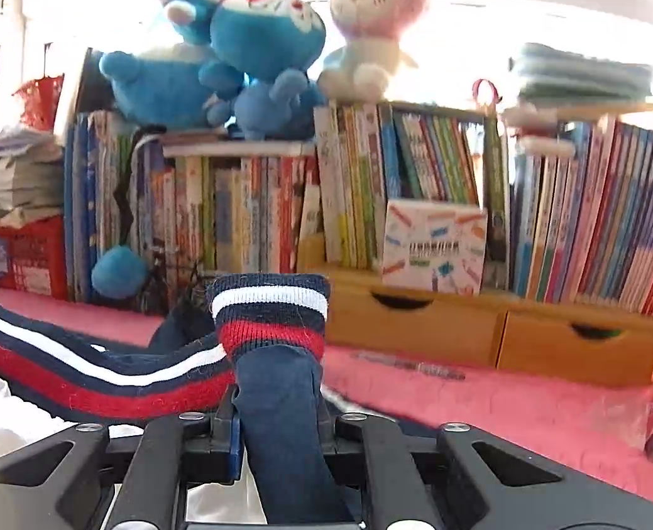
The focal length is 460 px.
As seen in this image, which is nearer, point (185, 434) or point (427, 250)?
point (185, 434)

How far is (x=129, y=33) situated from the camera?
776 mm

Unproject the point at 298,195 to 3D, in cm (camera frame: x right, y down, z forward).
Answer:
(-3.2, -8.3, 56.5)

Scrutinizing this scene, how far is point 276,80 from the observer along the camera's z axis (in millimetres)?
550

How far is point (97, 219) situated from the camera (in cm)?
62.3

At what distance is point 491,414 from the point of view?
438 millimetres

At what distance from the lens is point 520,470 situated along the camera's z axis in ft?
0.238

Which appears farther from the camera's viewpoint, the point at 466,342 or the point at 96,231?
the point at 96,231

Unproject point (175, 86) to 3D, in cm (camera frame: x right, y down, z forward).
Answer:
(-19.7, -24.1, 57.8)

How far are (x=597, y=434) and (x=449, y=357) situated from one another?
0.199 metres

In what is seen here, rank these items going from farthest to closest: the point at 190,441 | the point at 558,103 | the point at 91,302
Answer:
the point at 91,302 > the point at 558,103 > the point at 190,441

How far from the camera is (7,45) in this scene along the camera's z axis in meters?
0.802

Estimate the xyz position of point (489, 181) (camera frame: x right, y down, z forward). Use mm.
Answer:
(203, -103, 556)

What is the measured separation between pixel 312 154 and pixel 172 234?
224 millimetres

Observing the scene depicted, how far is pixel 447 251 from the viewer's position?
0.517 metres

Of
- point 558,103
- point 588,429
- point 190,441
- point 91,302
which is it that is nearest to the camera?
point 190,441

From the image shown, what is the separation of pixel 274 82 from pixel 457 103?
230 mm

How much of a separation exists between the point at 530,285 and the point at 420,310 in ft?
0.446

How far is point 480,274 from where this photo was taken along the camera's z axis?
514mm

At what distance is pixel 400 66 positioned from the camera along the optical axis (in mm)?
555

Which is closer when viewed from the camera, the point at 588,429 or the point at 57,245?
the point at 588,429

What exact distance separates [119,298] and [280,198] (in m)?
0.272

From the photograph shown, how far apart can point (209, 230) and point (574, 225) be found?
469mm
